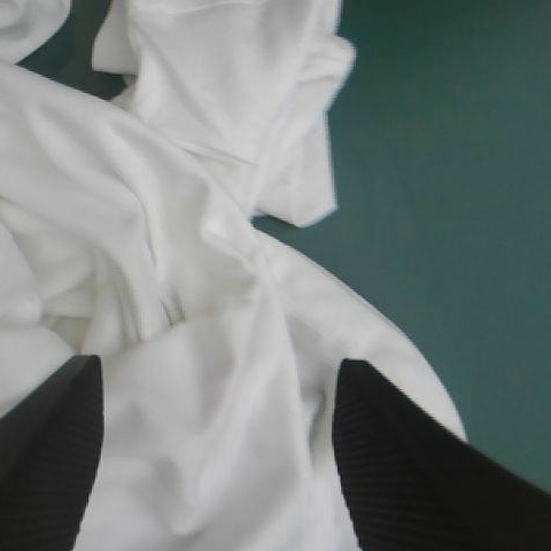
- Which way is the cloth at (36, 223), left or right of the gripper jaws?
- Left
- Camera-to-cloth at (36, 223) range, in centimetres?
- ~24.1 cm
